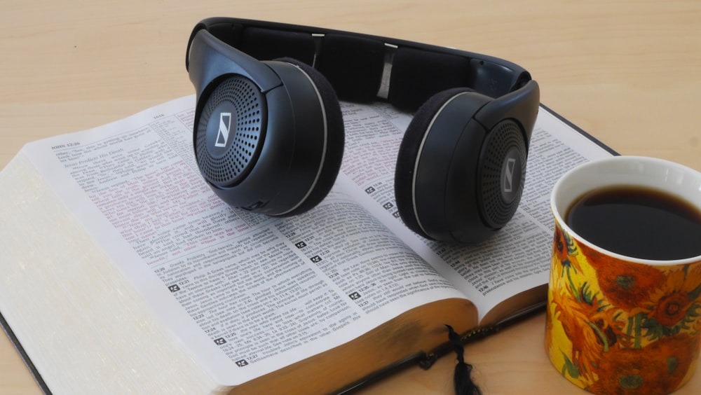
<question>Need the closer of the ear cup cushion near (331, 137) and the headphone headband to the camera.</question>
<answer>The ear cup cushion.</answer>
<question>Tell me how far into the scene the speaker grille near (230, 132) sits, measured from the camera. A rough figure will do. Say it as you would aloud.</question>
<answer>Sixty-four centimetres.</answer>
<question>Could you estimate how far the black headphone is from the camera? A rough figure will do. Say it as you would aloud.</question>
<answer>Sixty-two centimetres.</answer>
